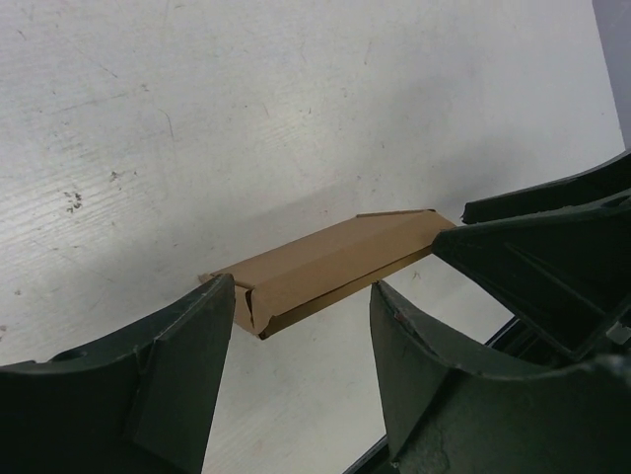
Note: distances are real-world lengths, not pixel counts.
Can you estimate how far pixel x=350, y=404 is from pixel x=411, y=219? 166mm.
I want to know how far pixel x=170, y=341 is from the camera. 86mm.
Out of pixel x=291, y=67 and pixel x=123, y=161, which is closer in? Pixel x=123, y=161.
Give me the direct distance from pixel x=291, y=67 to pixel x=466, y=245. 183mm.
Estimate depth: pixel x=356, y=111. 312mm.
